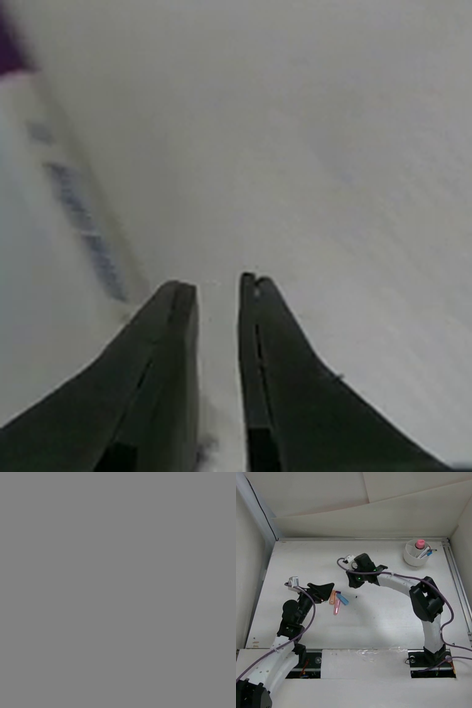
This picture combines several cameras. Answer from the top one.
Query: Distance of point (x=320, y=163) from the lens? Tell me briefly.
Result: About 19.2 centimetres from the camera.
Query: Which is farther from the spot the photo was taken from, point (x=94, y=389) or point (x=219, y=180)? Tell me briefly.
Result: Point (x=219, y=180).
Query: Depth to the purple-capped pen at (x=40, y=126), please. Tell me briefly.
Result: Depth: 20.2 centimetres.
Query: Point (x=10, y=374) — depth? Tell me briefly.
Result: It's 21.7 centimetres away.
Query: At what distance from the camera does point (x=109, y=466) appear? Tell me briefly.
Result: It's roughly 8.1 centimetres from the lens.
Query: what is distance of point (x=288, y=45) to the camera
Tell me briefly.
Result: I'd say 18.9 centimetres.
